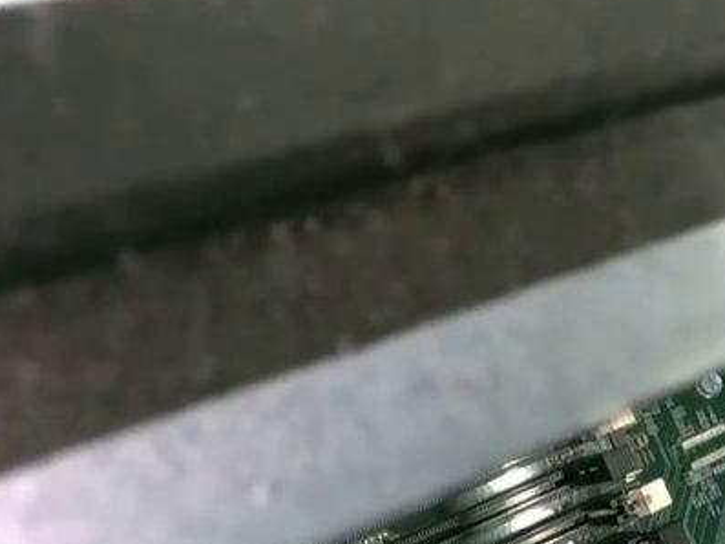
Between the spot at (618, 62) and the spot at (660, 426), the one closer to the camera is the spot at (618, 62).
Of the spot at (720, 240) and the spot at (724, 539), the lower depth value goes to the spot at (720, 240).
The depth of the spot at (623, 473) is 16 centimetres.
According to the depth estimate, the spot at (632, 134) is 3 centimetres from the camera.
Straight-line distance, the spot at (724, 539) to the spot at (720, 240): 18 centimetres.
